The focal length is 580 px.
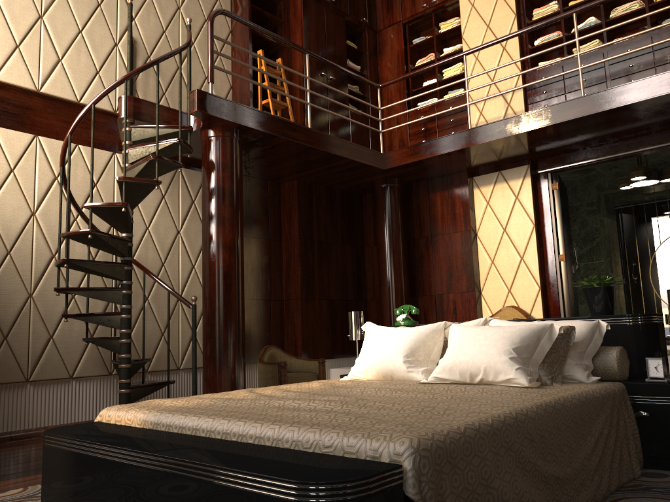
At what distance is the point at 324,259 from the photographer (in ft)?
19.9

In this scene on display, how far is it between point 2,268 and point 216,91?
2.57 metres

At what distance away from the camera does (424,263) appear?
6052 mm

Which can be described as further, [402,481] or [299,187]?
[299,187]

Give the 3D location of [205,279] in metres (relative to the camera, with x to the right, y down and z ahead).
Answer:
(-0.95, 0.21, 4.25)

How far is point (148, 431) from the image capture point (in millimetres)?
1885

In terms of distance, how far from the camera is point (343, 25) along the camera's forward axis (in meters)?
6.50

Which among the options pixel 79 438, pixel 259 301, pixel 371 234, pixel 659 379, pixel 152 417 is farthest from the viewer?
pixel 371 234

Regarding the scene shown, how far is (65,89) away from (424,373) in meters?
3.54

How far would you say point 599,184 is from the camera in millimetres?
6584

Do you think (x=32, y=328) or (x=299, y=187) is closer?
(x=32, y=328)

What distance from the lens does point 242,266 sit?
4.34 m

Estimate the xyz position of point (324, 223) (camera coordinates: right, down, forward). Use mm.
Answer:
(-114, -287, 6125)

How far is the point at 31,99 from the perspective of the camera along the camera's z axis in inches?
171

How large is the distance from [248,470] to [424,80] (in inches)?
244

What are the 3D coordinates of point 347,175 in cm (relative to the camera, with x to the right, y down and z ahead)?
(13, -76, 584)

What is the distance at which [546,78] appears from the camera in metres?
4.71

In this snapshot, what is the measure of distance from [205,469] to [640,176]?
5249mm

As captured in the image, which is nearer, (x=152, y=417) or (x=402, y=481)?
(x=402, y=481)

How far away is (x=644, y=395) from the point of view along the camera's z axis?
2.46m

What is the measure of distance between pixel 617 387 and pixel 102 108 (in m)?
4.16

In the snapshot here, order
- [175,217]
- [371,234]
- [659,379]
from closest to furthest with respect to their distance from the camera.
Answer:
[659,379]
[175,217]
[371,234]

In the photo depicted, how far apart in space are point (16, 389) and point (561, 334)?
11.5 feet
